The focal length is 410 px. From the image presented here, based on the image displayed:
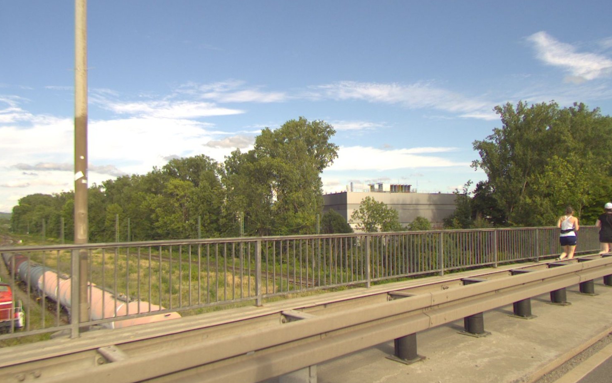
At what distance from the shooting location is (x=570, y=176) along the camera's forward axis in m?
60.8

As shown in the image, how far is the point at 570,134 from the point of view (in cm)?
7931

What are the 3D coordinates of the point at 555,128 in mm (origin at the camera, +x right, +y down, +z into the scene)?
(48004, -11616, 82779)

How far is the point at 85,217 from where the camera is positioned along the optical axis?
467 cm

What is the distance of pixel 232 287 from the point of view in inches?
2227

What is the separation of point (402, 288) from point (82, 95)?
60184mm

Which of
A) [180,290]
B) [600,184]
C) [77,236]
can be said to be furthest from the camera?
[600,184]

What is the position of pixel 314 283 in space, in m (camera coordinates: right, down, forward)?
(1.27, 14.29, 65.82)

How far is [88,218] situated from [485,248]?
916 cm

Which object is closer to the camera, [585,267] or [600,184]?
[585,267]

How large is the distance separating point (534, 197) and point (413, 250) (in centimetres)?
6527

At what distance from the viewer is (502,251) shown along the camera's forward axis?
1103 centimetres

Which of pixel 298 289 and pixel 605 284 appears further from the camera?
pixel 298 289

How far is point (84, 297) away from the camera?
3458 centimetres

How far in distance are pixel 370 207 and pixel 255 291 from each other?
1144 inches

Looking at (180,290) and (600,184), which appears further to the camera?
(600,184)

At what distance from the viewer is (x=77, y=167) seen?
4.71m

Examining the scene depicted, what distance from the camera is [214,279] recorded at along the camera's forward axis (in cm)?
6009

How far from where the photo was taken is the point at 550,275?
5576 millimetres

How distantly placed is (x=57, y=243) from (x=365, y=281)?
64695mm

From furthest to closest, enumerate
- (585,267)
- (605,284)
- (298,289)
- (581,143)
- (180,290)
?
1. (581,143)
2. (180,290)
3. (298,289)
4. (605,284)
5. (585,267)

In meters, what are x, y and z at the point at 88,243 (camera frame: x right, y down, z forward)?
(-2.41, 0.56, 4.43)

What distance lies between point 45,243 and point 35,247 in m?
0.09
